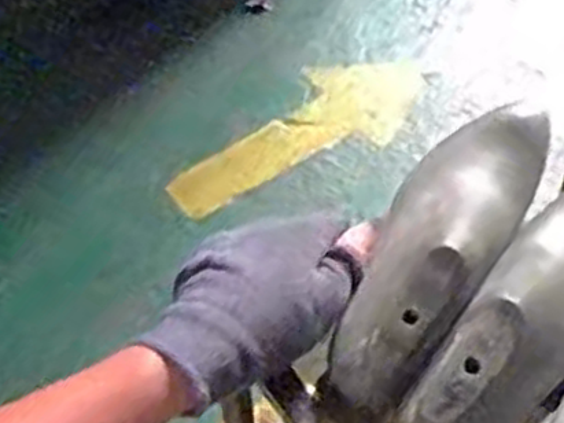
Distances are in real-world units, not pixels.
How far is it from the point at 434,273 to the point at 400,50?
1.734 m

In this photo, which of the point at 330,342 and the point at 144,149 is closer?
the point at 330,342

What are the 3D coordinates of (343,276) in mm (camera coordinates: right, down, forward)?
(37, 39, 567)

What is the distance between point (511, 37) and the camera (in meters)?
2.188

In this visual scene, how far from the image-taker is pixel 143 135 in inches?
80.02

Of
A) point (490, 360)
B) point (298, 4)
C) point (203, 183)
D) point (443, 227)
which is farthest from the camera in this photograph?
point (298, 4)

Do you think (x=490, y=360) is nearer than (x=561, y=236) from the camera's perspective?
Yes

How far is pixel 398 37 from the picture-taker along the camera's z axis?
87.15 inches

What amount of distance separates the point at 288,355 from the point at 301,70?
161.7 cm

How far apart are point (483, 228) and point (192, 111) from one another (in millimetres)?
1554

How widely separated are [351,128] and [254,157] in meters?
0.220

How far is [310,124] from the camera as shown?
2.032 m

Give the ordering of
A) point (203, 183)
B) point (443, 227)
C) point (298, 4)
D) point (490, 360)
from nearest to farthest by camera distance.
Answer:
point (490, 360), point (443, 227), point (203, 183), point (298, 4)

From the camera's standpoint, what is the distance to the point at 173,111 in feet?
6.745

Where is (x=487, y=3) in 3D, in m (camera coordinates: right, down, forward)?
(0.500, -0.505, 2.280)

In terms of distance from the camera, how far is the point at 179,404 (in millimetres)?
519

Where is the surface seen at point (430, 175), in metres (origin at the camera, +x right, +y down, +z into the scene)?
(0.095, -0.023, 0.599)

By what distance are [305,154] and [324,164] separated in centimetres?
4.9

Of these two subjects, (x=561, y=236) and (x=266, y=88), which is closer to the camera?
(x=561, y=236)

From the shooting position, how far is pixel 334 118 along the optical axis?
6.676 ft

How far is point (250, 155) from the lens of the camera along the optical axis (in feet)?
6.555

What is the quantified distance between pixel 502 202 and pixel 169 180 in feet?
4.775

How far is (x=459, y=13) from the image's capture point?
226.7 cm
